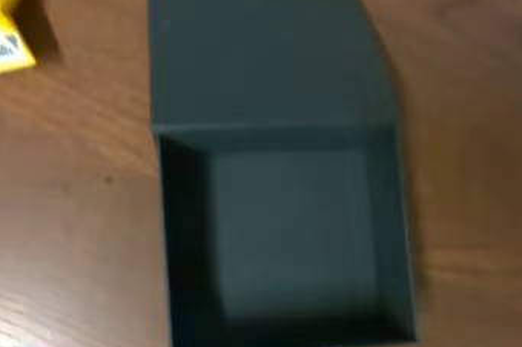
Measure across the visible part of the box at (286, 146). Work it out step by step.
Real size ≈ 22.4 cm
Edges: (158, 156), (399, 138)
Size in the image = √((399 - 158)² + (156 - 138)²) = 242 px
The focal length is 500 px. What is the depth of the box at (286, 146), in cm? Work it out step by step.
Depth = focal length × real size / size in the image = 500 × 22.4 / 242 = 46.3 cm
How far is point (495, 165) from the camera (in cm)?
49.3
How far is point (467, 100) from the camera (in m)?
0.496
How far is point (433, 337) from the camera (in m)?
0.474
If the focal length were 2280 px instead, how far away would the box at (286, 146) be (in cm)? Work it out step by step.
Depth = focal length × real size / size in the image = 2280 × 22.4 / 242 = 211.0 cm
